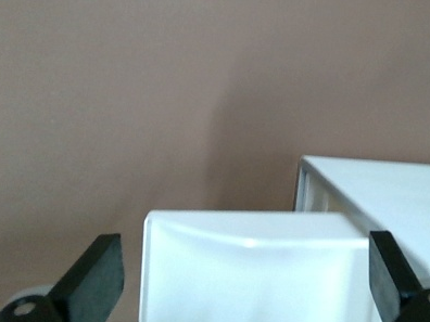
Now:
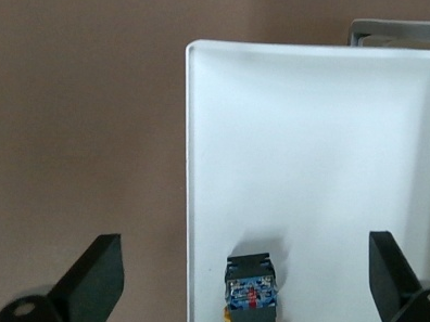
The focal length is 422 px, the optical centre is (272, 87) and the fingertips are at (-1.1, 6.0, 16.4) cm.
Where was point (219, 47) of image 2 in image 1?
[172, 226]
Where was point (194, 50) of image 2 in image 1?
[151, 223]
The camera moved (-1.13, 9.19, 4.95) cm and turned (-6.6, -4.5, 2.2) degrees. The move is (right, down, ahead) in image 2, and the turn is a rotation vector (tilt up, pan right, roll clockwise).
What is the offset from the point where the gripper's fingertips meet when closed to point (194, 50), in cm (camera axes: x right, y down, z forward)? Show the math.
Same point in image 1: (151, 223)
Lens distortion: small
With the camera's turn undone = (151, 223) rotated by (6.6, 4.5, -2.2) degrees = (193, 173)
Parallax in y = 173 - 50 = 123 px
Pixels from centre = 173 - 87 = 86 px
Depth = (focal length · move down - pixels from centre · move ahead) / parallax = (422 · 9.19 - 86 · 4.95) / 123 = (3878.18 - 425.7) / 123 = 3452.48 / 123 = 28.1 cm
Right of the camera = (x - centre x) · depth / focal length = (194 - 272) · 28.1 / 422 = -5.2 cm
Down from the camera = (y - centre y) · depth / focal length = (50 - 87) · 28.1 / 422 = -2.5 cm
Offset = (right, down, depth) - fingertips = (-5.2, -2.5, 28.1) - (-1.1, 6.0, 16.4) = (-4.1, -8.5, 11.7) cm
Would closing now pinch that exact spot? no
